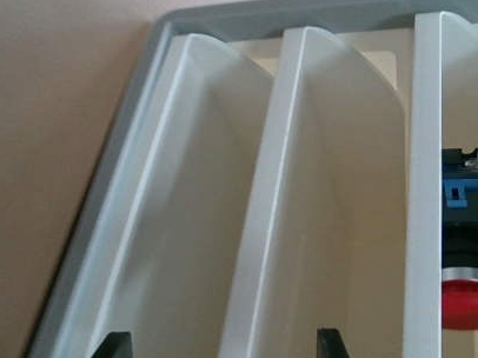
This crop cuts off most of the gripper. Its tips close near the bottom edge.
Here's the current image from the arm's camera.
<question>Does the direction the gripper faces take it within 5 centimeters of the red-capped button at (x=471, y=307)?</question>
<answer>no</answer>
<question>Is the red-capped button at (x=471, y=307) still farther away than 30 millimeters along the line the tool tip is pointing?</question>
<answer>no</answer>
